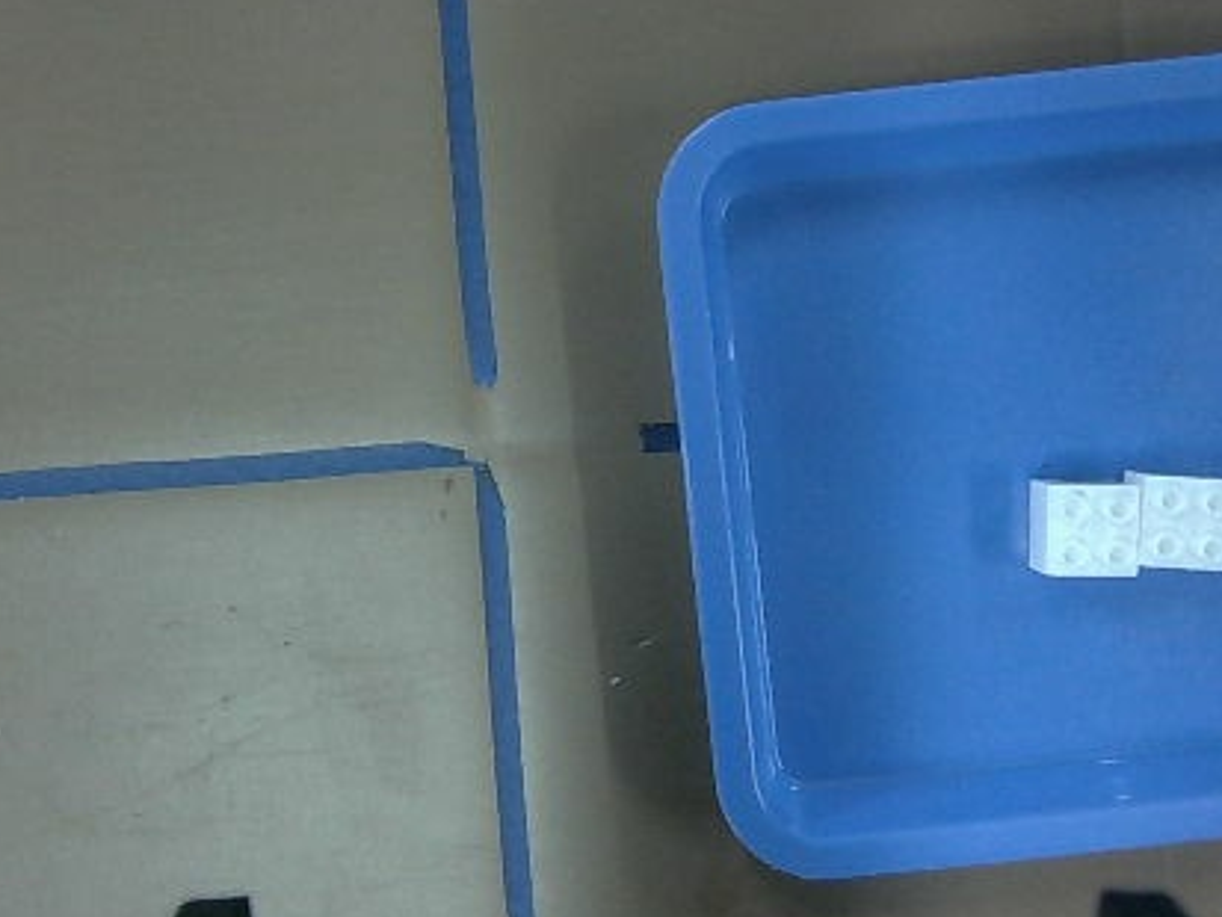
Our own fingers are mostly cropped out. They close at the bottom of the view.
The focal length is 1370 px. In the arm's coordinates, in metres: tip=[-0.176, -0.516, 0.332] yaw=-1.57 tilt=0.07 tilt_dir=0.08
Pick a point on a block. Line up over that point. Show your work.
Block: pixel (1084, 528)
Where the gripper would land: (616, 540)
Offset right in the image ≈ 0.162 m
Offset up in the image ≈ 0.006 m
Image right, in the arm's axes = (cos(yaw), sin(yaw)) = (cos(-1.57), sin(-1.57)) = (0.001, -1.000)
Image up, in the arm's axes = (-sin(yaw), cos(yaw)) = (1.000, 0.001)
Move = offset right * image right + offset up * image up = 0.162 * (0.001, -1.000) + 0.006 * (1.000, 0.001) = (0.006, -0.162) m
Target = tip + move = (-0.176, -0.516) + (0.006, -0.162) = (-0.170, -0.678) m
Length of the move = sqrt(0.006^2 + (-0.162)^2) = 0.162 m
Lined up to begin with (within 0.02 m)? 0.162 >= 0.02, so no
